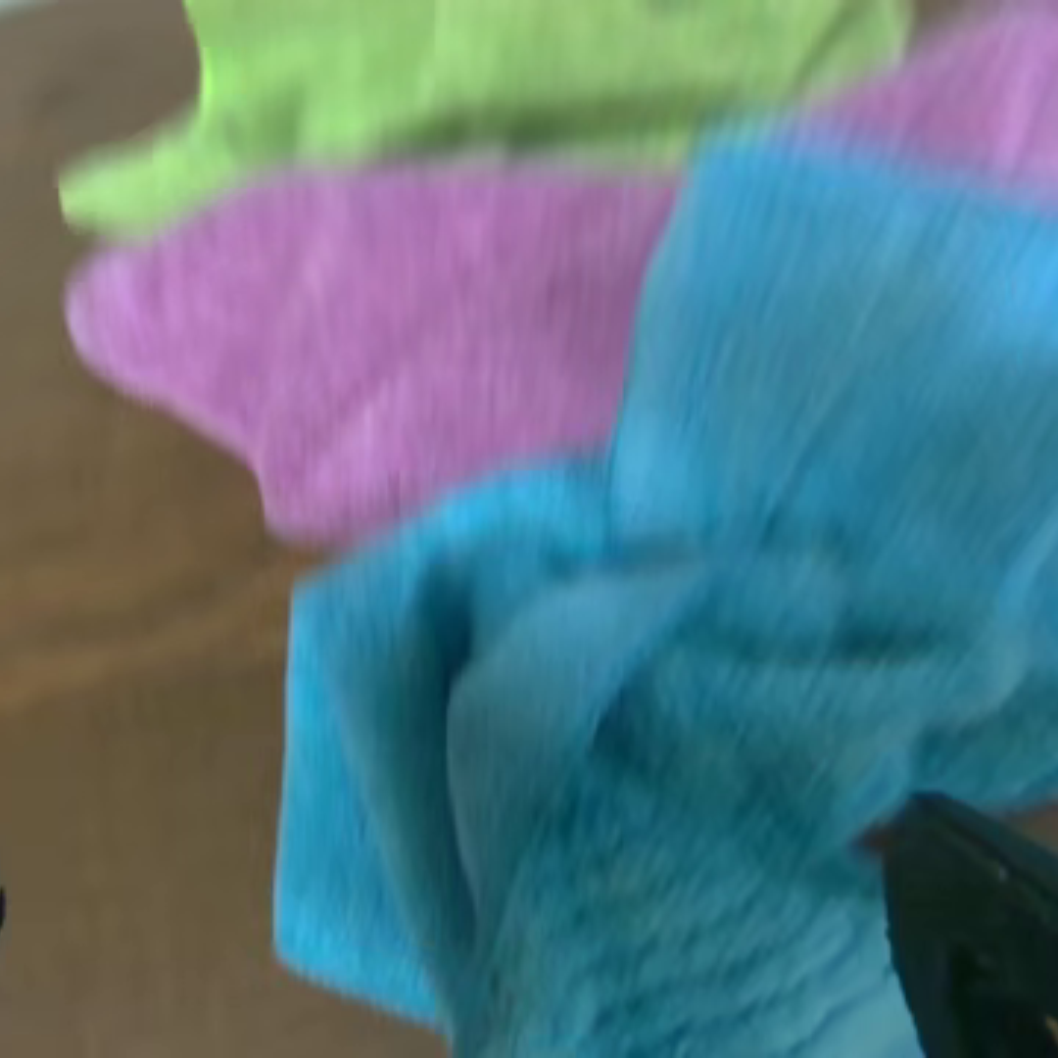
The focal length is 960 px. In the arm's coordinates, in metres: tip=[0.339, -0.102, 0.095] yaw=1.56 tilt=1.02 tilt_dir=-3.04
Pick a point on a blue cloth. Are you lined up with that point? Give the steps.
Blue cloth: at (771, 618)
Going straight down, the gripper lands at: (517, 995)
Offset right in the picture ≈ 0.051 m
Offset up in the picture ≈ 0.059 m
Picture right, in the arm's axes = (cos(yaw), sin(yaw)) = (cos(1.56), sin(1.56)) = (0.011, 1.000)
Picture up, in the arm's axes = (-sin(yaw), cos(yaw)) = (-1.000, 0.011)
Move = offset right × picture right + offset up × picture up = 0.051 × (0.011, 1.000) + 0.059 × (-1.000, 0.011) = (-0.058, 0.052) m
Target = tip + move = (0.339, -0.102) + (-0.058, 0.052) = (0.281, -0.050) m
Length of the move = √((-0.058)² + 0.052²) = 0.078 m
Lined up (within 0.02 m)? 0.078 ≥ 0.02, so no
